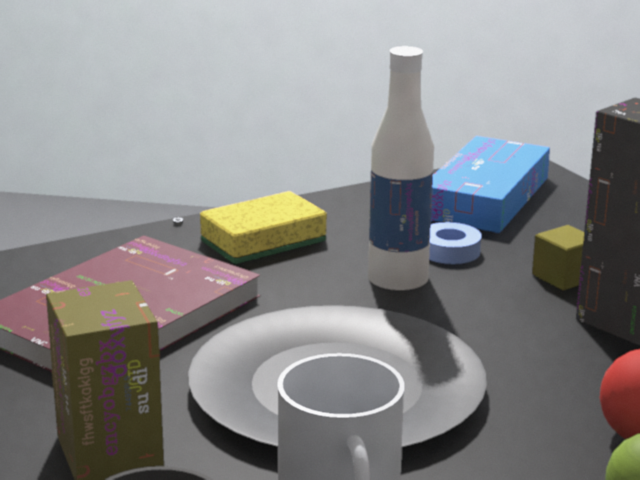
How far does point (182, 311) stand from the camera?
1.20 metres

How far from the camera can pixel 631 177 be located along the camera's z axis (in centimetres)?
115.3

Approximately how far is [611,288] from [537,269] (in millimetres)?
130

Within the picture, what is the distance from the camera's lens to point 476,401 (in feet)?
3.53

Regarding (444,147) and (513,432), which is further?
(444,147)

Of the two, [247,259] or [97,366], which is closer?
[97,366]

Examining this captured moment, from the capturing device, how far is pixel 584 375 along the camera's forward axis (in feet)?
3.76

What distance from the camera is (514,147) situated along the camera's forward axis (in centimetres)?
156.3

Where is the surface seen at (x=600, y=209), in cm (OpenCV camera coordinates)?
(25.0, -2.7, 118.7)

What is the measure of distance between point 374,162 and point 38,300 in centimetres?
33.8

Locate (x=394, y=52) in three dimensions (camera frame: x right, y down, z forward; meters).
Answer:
(0.069, -0.173, 1.228)

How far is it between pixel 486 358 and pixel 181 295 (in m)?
0.29

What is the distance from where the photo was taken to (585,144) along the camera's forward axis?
3629mm

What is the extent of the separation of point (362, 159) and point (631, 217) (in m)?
2.60

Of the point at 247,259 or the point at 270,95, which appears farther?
the point at 270,95

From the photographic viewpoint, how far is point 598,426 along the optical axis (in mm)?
1071

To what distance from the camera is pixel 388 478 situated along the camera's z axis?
0.92 m
